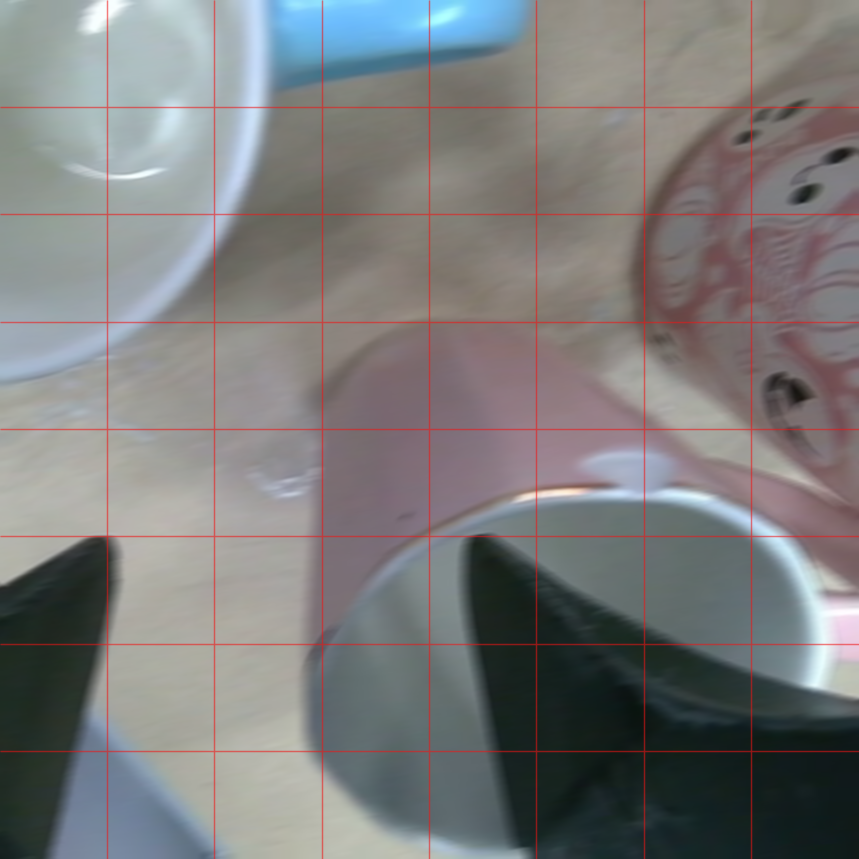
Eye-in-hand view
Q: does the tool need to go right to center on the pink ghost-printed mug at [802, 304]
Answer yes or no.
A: yes
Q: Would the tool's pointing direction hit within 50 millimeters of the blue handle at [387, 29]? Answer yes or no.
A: no
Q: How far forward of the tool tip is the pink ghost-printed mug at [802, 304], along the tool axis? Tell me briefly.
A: It's 21 millimeters.
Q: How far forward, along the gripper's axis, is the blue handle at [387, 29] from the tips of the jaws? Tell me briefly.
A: Around 11 millimeters to go.
